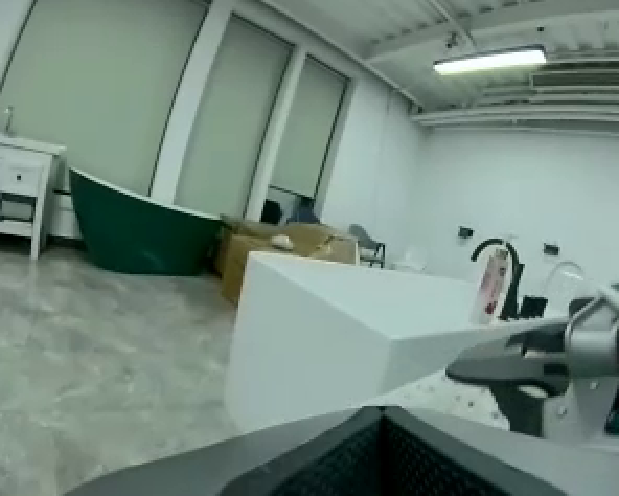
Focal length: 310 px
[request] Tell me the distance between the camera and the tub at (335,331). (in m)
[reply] 0.7 m from the camera.
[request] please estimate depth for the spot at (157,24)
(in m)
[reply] That's 2.7 m.
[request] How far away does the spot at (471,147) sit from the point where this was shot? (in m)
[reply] About 4.0 m from the camera.
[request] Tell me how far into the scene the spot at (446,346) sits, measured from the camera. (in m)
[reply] Roughly 0.6 m from the viewpoint.
